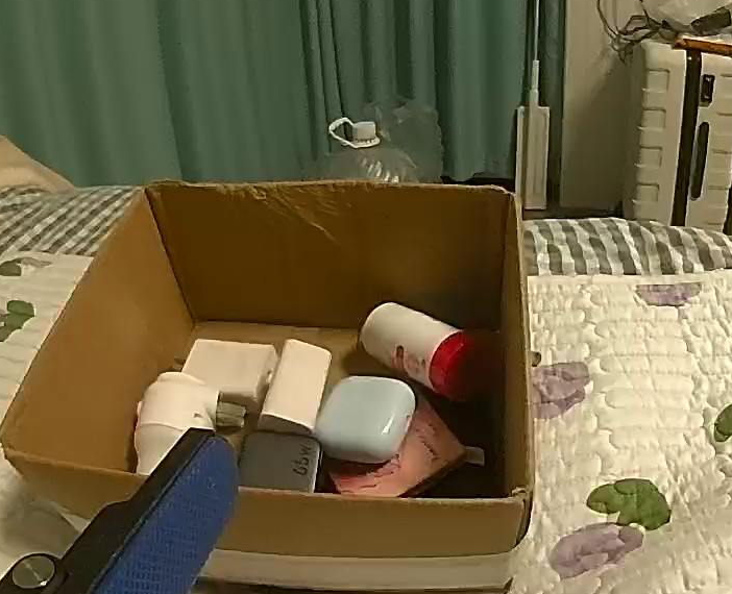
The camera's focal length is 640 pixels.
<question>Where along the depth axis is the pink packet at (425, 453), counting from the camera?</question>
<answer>12.5 inches</answer>
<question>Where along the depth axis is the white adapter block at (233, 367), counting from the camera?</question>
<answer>14.7 inches</answer>
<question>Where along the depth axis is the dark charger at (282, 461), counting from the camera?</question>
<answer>12.2 inches</answer>
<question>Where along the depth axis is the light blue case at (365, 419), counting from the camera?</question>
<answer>12.7 inches</answer>
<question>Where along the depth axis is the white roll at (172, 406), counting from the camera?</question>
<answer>13.2 inches</answer>
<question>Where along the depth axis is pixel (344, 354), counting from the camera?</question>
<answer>15.8 inches</answer>
